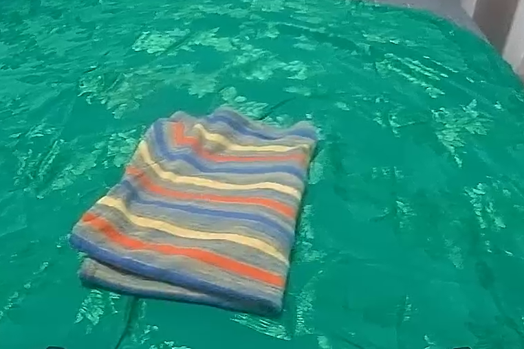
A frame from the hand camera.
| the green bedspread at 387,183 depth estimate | 0.48 meters |
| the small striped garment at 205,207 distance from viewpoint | 0.40 meters |
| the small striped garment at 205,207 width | 0.18 meters |
